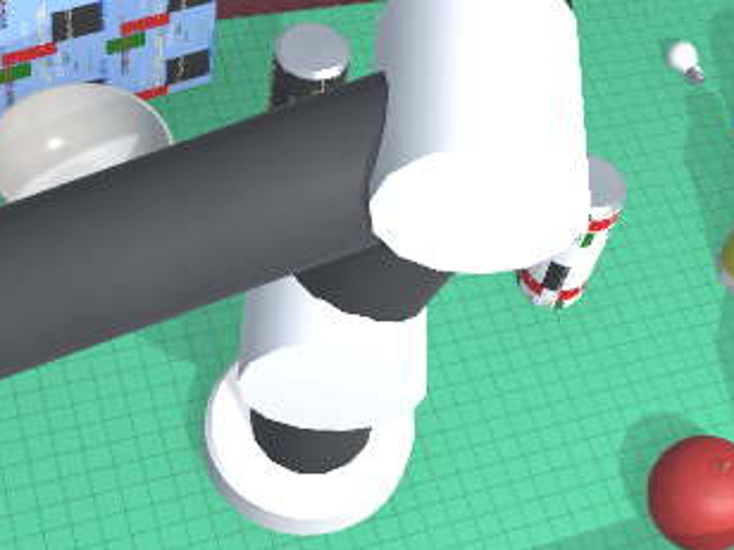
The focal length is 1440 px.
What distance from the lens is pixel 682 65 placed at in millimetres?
1225

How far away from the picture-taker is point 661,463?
0.974 metres

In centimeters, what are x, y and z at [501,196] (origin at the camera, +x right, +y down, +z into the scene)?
(6.2, -3.6, 66.8)

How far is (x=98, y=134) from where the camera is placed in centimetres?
111.0

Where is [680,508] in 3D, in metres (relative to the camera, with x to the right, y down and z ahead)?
(0.208, 0.157, 0.950)

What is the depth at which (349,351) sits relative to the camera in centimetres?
79.2

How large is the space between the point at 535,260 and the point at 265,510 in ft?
1.047

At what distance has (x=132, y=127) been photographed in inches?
43.38

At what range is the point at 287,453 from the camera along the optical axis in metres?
0.944

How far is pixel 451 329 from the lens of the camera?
3.521 ft

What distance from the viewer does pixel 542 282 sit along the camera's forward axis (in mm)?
1064

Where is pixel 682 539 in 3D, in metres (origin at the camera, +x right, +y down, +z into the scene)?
(0.211, 0.179, 0.959)

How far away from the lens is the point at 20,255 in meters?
0.703
